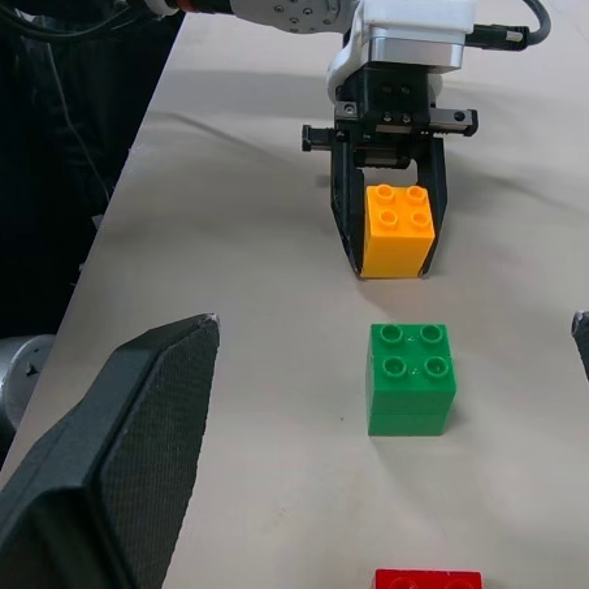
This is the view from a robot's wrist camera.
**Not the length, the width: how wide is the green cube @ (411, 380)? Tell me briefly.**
It measures about 31 millimetres.

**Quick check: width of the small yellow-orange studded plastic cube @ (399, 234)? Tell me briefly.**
About 32 millimetres across.

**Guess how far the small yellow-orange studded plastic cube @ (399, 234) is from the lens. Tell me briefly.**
It's about 239 millimetres away.

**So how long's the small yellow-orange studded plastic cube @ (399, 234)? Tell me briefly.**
close to 45 millimetres

